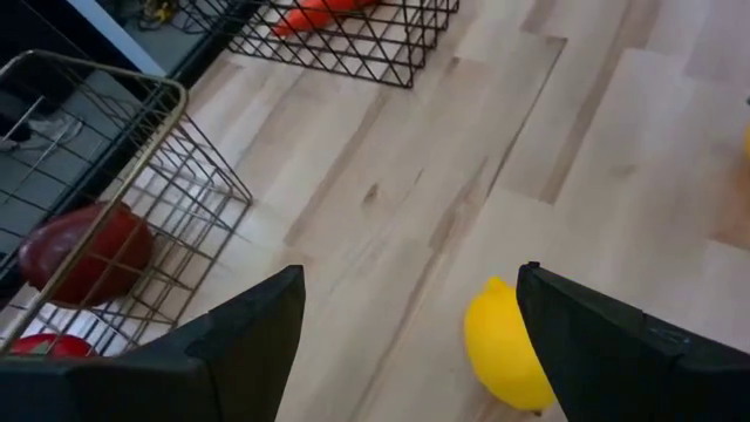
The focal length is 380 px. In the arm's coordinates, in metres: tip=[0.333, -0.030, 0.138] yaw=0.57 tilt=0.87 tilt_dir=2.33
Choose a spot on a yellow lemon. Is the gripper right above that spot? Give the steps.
Yellow lemon: at (500, 353)
Going straight down, the gripper lands at: (448, 355)
Error right in the picture ≈ 0.028 m
Error up in the picture ≈ -0.006 m
Picture right, in the arm's axes = (cos(yaw), sin(yaw)) = (cos(0.57), sin(0.57)) = (0.842, 0.540)
Picture up, in the arm's axes = (-sin(yaw), cos(yaw)) = (-0.540, 0.842)
Move = error right × picture right + error up × picture up = 0.028 × (0.842, 0.540) + (-0.006) × (-0.540, 0.842) = (0.027, 0.010) m
Goal = tip + move = (0.333, -0.030) + (0.027, 0.010) = (0.360, -0.020) m
Distance to move = √(0.027² + 0.010²) = 0.029 m
Lined up (within 0.02 m)? 0.029 ≥ 0.02, so no
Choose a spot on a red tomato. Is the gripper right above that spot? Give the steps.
Red tomato: at (72, 346)
Going straight down, the gripper lands at: (448, 355)
Error right in the picture ≈ -0.260 m
Error up in the picture ≈ 0.011 m
Picture right, in the arm's axes = (cos(yaw), sin(yaw)) = (cos(0.57), sin(0.57)) = (0.842, 0.540)
Picture up, in the arm's axes = (-sin(yaw), cos(yaw)) = (-0.540, 0.842)
Move = error right × picture right + error up × picture up = -0.260 × (0.842, 0.540) + 0.011 × (-0.540, 0.842) = (-0.225, -0.131) m
Goal = tip + move = (0.333, -0.030) + (-0.225, -0.131) = (0.108, -0.161) m
Distance to move = √((-0.225)² + (-0.131)²) = 0.260 m
Lined up (within 0.02 m)? 0.260 ≥ 0.02, so no
